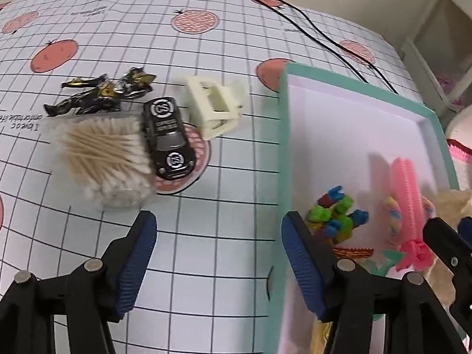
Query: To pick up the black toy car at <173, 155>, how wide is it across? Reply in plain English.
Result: The span of the black toy car at <173, 155> from edge to edge is 3 centimetres.
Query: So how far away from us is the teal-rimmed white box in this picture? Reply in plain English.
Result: From where the picture was taken, the teal-rimmed white box is about 24 centimetres away.
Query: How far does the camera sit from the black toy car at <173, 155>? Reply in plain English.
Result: The black toy car at <173, 155> sits 18 centimetres from the camera.
